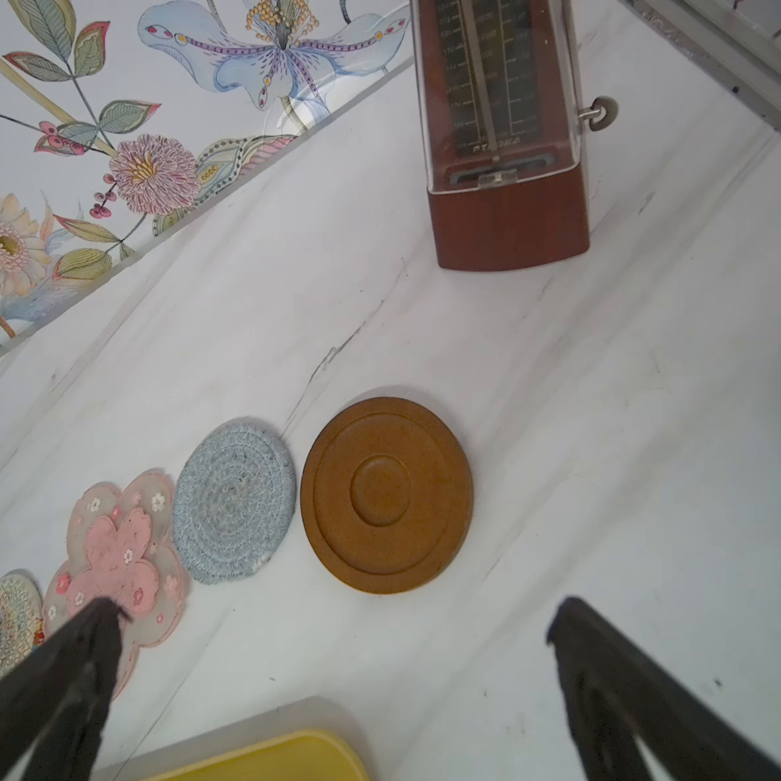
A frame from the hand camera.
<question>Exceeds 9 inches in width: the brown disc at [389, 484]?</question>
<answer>nope</answer>
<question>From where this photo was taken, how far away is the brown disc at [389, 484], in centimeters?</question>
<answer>27.0 centimeters</answer>
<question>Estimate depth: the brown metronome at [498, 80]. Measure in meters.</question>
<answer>0.205 meters</answer>
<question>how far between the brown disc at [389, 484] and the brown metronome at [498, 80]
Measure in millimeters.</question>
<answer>207 millimeters</answer>
